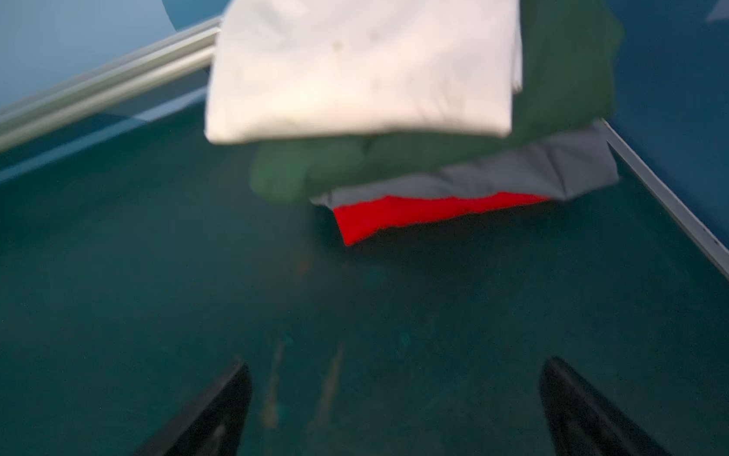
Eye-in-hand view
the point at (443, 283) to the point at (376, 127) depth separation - 6.5 cm
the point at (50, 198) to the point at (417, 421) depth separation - 19.8 cm
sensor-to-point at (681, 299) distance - 18.3 cm
